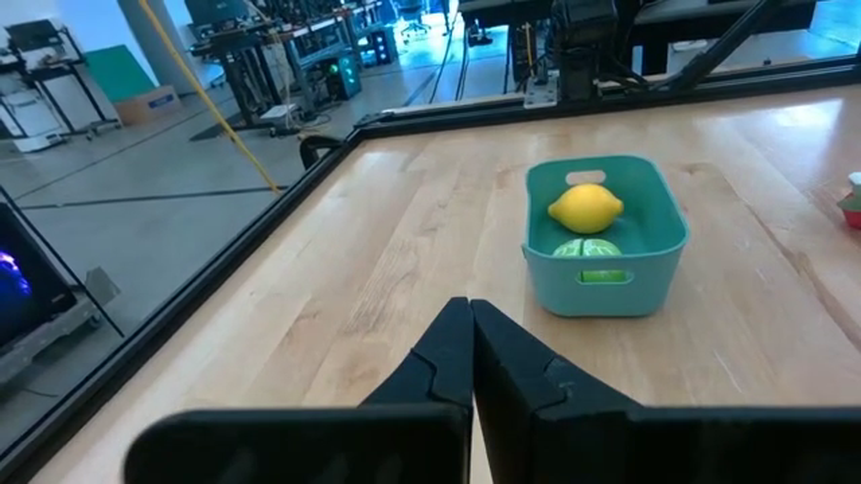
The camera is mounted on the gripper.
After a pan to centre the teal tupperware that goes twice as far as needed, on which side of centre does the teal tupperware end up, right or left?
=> Left.
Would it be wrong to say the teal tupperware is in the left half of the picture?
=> Yes.
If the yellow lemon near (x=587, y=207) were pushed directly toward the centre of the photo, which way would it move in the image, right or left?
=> Left.
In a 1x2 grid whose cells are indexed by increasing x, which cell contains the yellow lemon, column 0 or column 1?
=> Column 1.
